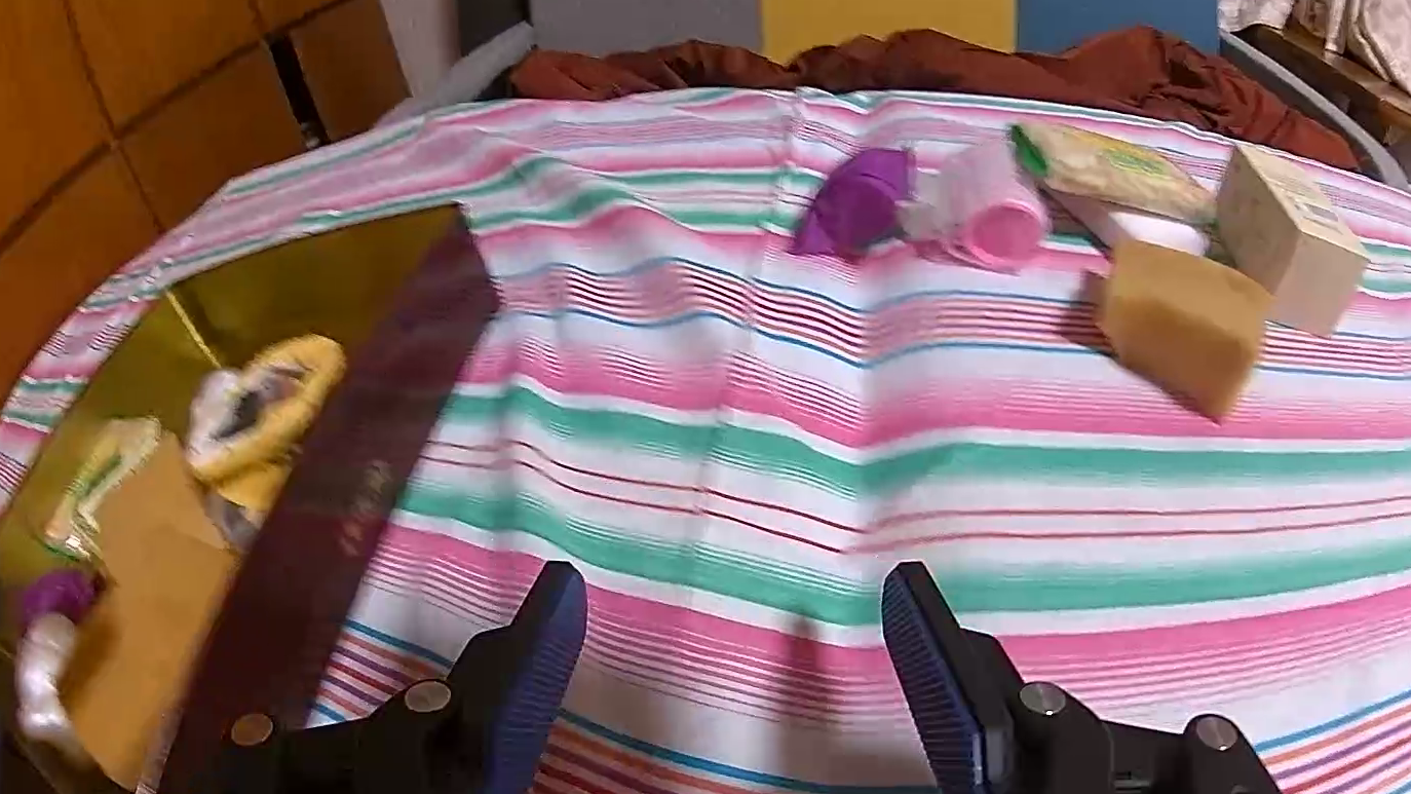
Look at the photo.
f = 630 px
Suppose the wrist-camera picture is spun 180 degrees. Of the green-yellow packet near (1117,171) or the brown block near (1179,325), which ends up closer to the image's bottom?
the green-yellow packet
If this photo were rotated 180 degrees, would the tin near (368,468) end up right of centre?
yes
